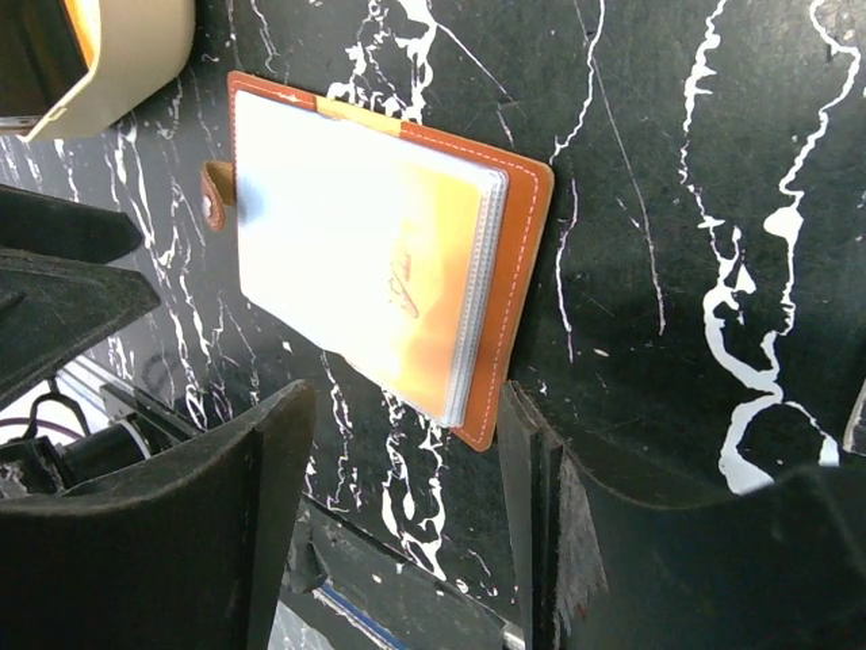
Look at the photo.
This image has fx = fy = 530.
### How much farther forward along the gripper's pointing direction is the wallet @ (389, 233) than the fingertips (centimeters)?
5.8

